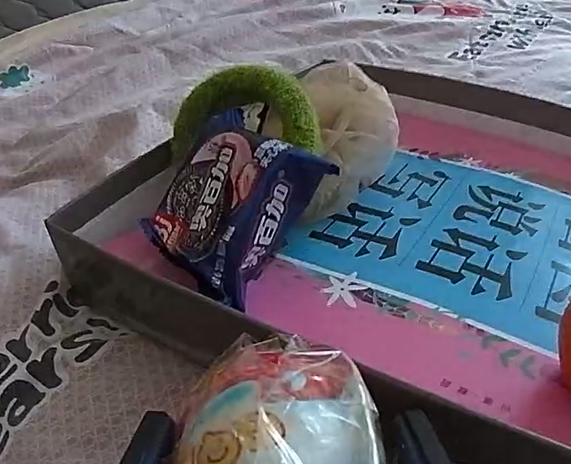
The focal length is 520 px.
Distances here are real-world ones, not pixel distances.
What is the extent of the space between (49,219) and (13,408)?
0.261ft

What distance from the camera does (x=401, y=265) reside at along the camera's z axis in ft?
0.661

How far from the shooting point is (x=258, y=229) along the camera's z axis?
0.585 feet

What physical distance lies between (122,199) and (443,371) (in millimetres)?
158

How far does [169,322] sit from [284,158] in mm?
68

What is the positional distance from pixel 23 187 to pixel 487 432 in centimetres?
30.2

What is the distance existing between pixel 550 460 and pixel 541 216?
5.86 inches

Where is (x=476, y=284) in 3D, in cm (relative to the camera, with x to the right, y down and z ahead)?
(7.3, 1.9, 18.8)

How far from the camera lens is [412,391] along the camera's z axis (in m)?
0.117

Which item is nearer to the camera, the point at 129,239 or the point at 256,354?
the point at 256,354

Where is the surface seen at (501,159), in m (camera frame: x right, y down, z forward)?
(0.121, -0.043, 0.271)

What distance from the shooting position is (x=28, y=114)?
38.3 cm

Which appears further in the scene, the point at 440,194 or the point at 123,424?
the point at 440,194

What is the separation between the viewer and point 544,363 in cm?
15.4

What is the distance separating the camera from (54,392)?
162 mm

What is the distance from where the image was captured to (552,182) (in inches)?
9.78

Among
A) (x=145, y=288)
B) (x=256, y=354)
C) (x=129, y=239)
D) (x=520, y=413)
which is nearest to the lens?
(x=256, y=354)

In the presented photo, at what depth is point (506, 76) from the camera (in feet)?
1.251

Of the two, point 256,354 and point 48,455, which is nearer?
point 256,354

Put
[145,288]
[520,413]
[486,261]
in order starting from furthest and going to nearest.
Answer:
1. [486,261]
2. [145,288]
3. [520,413]

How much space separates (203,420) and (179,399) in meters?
0.066

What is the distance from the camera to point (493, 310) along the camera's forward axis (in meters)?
0.177

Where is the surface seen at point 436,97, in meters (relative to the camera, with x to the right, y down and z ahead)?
(0.095, -0.086, 0.310)
